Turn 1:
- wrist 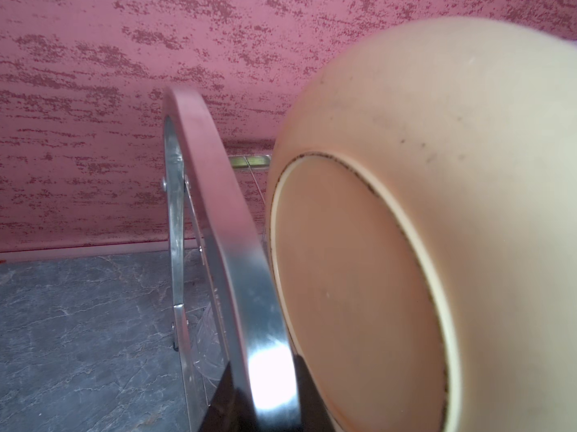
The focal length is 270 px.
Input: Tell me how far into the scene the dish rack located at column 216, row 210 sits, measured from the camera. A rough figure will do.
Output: 75 mm.
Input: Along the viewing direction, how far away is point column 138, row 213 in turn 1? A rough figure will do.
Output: 461 mm.
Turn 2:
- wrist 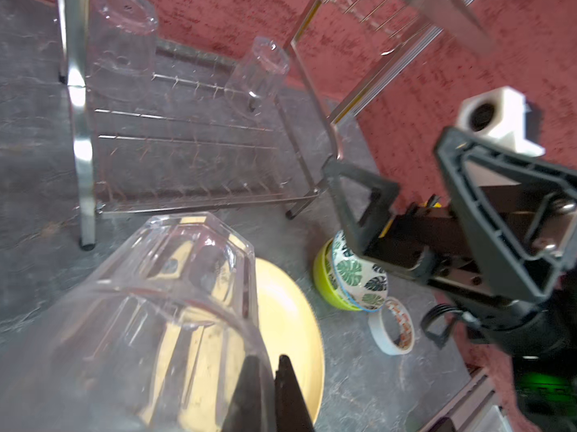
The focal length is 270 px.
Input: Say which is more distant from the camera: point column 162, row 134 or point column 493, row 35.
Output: Point column 493, row 35.
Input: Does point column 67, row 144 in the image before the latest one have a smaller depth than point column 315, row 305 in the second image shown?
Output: Yes.
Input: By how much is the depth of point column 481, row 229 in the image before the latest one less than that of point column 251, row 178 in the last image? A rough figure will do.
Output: 419 mm.
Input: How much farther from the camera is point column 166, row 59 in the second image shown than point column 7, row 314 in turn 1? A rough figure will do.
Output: 120 mm.
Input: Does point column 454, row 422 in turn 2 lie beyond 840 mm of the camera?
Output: No.
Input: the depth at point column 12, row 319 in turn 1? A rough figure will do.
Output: 363 mm.
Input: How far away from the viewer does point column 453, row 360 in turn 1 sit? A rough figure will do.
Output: 75 mm.
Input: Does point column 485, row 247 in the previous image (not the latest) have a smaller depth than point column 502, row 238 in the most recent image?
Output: Yes.
